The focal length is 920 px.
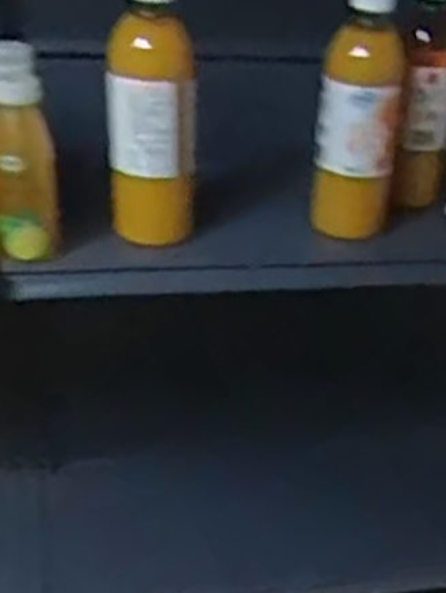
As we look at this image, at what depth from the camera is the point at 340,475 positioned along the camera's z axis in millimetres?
1295

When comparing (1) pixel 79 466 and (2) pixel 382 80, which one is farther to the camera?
(1) pixel 79 466

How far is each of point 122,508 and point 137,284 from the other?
1.501 feet

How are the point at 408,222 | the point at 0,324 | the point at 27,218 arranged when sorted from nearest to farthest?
the point at 27,218 < the point at 408,222 < the point at 0,324

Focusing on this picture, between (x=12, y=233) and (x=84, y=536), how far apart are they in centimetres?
56.7

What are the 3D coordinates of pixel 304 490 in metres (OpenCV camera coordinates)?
(0.116, 0.280, 1.298)

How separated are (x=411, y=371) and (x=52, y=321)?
0.514 m

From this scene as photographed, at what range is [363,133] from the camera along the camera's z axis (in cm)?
96.1

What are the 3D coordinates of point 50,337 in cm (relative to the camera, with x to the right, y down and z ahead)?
(-23.5, 5.9, 129.6)

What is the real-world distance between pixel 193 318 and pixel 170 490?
25.6 cm

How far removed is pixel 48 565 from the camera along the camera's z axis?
4.255 feet

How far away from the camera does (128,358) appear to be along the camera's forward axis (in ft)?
4.248

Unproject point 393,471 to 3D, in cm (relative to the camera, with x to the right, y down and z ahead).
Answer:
(24.4, 25.0, 128.0)

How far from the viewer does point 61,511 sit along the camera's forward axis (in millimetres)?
1316

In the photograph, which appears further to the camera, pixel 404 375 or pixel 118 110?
pixel 404 375

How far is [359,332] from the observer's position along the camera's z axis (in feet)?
4.055

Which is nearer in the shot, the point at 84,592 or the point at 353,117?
the point at 353,117

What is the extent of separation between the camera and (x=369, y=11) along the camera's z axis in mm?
926

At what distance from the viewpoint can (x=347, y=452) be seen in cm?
128.6

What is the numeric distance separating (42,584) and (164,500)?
0.666 feet

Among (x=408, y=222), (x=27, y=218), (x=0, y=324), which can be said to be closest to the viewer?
(x=27, y=218)

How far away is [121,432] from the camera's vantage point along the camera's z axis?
1321 millimetres

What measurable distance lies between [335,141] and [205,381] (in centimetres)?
43.7
